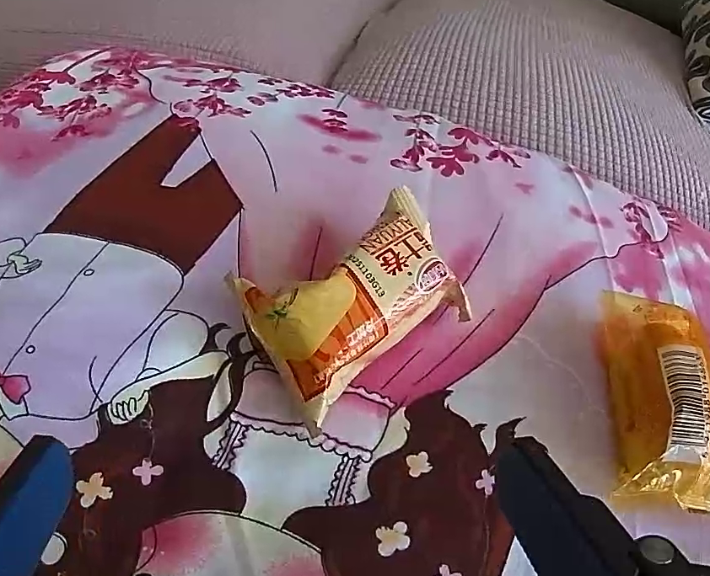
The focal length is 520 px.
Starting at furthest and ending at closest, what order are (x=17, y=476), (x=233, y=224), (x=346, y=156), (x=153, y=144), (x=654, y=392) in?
(x=346, y=156) → (x=153, y=144) → (x=233, y=224) → (x=654, y=392) → (x=17, y=476)

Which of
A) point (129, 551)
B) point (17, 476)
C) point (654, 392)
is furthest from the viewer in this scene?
point (654, 392)

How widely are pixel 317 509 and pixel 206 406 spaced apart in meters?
0.058

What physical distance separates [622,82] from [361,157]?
1.040 ft

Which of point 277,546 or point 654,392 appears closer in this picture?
point 277,546

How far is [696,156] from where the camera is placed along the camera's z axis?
376 millimetres

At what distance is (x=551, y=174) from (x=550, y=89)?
5.11 inches

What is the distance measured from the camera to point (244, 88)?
33.2 centimetres

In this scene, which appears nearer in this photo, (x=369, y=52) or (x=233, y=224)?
(x=233, y=224)

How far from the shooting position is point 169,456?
0.176 m

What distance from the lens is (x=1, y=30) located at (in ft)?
1.415

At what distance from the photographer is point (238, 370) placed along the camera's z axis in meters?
0.199

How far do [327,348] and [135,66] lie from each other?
28.8 cm

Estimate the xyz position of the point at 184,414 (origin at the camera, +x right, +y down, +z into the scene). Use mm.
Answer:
(-64, 49, 186)

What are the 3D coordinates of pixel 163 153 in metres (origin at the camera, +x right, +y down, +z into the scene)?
(-0.105, -0.075, 0.267)

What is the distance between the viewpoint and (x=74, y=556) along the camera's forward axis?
0.145 metres

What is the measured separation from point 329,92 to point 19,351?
273 mm

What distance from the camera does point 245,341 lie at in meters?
0.206

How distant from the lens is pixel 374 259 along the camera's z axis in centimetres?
19.6

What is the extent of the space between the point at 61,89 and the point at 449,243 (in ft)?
0.920

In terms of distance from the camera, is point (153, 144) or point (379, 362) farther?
point (153, 144)

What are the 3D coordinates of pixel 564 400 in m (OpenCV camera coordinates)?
(0.096, 0.050, 0.218)

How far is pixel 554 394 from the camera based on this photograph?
0.718 ft
